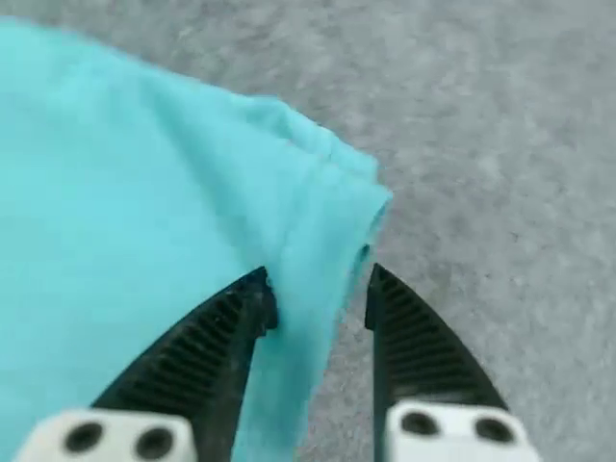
range to the spot at pixel (363, 24):
6.9in
lens-to-spot at pixel (484, 228) distance:
9.0in
proximity winner the spot at pixel (268, 50) vs the spot at pixel (472, 386):
the spot at pixel (472, 386)
more distant: the spot at pixel (507, 28) or the spot at pixel (517, 319):
the spot at pixel (517, 319)
range to the spot at pixel (334, 115):
7.2in
